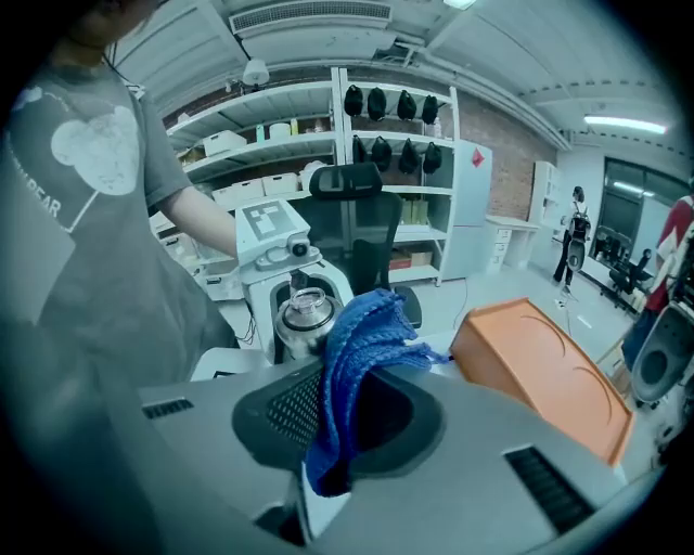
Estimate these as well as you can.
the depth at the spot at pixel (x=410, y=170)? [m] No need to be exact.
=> 1.15
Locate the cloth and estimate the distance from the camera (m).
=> (x=357, y=357), 0.08 m
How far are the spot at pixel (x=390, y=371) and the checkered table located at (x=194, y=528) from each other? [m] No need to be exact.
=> Not found.
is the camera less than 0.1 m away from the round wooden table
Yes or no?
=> Not found.
